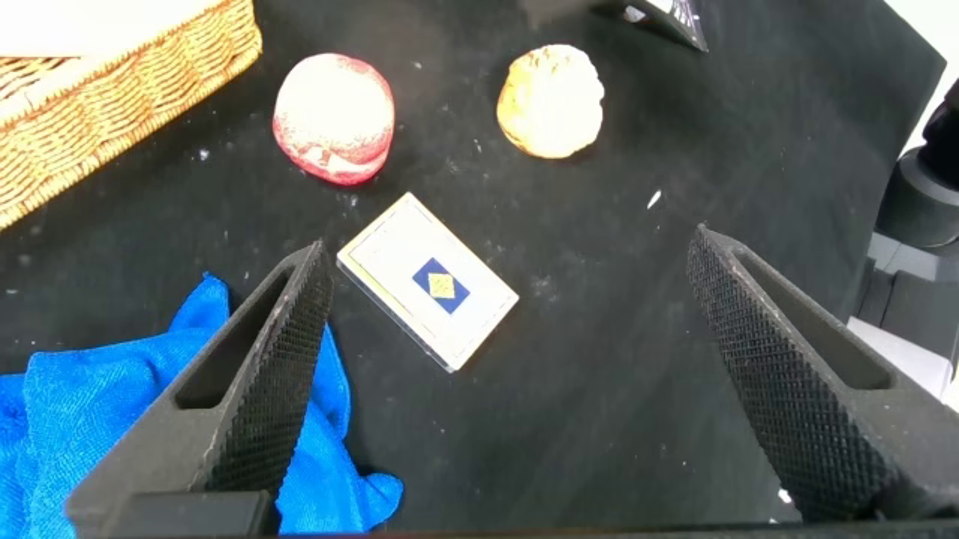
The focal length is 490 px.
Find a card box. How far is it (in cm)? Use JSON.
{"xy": [430, 280], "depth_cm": 28.9}
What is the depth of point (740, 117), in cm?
44.4
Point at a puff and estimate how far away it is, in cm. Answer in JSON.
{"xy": [553, 102], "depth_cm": 33.2}
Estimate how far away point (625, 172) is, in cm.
38.4
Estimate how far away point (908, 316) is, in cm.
46.5
